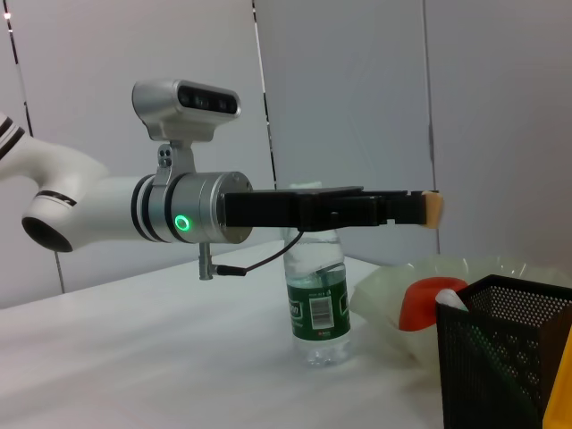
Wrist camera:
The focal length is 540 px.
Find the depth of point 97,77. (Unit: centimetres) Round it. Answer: 88cm
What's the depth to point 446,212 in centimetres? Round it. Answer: 70cm
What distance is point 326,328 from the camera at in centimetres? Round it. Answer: 52cm
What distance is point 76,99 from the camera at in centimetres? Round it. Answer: 87cm
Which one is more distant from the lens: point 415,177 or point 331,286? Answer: point 415,177
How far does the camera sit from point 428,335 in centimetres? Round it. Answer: 46cm
